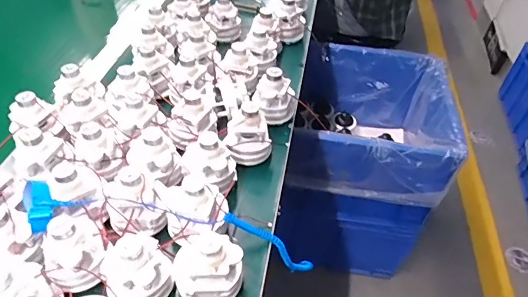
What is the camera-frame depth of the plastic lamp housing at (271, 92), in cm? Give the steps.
Opposite edges: (262, 75), (290, 119)
Actual span parallel to the image plane: about 8.1 cm
Span in the image = sqrt((290 - 262)^2 + (119 - 75)^2) = 52 px
Focal length: about 400 px
Distance = focal length * actual span / span in the image = 400 * 8.1 / 52 = 62.3 cm
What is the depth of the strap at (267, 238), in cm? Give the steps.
Opposite edges: (229, 212), (307, 271)
Actual span parallel to the image plane: about 12.6 cm
Span in the image = sqrt((307 - 229)^2 + (271 - 212)^2) = 98 px
Distance = focal length * actual span / span in the image = 400 * 12.6 / 98 = 51.4 cm
